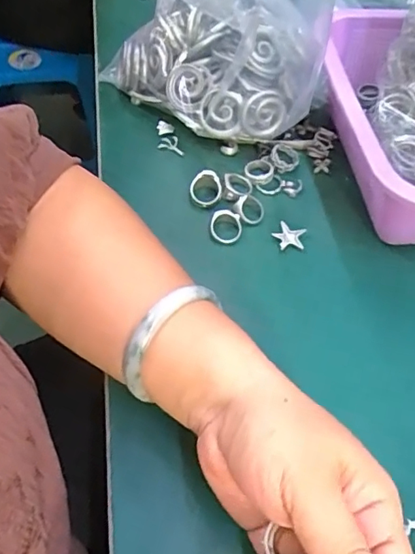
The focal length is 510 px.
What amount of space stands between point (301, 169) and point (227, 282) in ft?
0.403

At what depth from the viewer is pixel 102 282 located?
27.7cm

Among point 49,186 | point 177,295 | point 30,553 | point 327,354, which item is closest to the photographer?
point 30,553

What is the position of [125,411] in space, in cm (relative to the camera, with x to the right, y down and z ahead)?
(-4.7, 7.6, 29.9)

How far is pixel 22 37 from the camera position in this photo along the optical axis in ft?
2.779

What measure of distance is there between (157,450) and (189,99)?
0.262m

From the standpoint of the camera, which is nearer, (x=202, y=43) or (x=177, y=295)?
(x=177, y=295)

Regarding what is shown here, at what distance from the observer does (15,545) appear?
0.681 feet

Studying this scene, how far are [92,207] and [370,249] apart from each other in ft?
0.676

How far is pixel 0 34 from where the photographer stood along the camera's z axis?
0.859 meters

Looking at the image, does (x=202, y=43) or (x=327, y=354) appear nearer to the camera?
(x=327, y=354)

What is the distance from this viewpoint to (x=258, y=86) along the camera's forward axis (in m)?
0.399

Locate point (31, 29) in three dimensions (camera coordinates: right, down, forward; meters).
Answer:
(-0.288, -0.406, 0.824)

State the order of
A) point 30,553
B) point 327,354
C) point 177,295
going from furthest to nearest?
point 327,354
point 177,295
point 30,553

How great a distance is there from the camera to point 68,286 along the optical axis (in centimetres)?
28.0

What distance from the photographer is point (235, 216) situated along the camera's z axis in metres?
0.377

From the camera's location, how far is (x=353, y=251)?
0.378 metres

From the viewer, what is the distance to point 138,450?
0.950 feet

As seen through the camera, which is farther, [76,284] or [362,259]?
[362,259]

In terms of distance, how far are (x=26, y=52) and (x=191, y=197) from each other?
2.281 feet

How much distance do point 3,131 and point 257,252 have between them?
187mm

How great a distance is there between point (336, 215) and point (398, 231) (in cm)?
5.4

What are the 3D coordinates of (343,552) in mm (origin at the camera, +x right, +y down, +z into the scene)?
(48, 97, 188)
